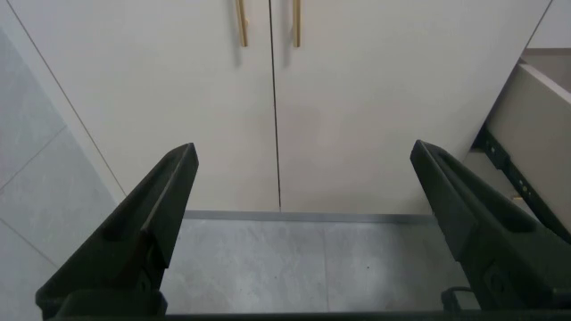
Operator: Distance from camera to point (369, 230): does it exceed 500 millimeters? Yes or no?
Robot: yes
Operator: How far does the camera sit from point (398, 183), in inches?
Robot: 26.2 inches
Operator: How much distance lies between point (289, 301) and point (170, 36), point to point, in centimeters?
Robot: 60.3 centimeters
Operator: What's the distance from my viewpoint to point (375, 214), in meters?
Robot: 0.817 meters
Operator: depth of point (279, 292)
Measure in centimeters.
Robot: 69.6 centimeters
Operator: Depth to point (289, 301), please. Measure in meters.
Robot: 0.679 meters
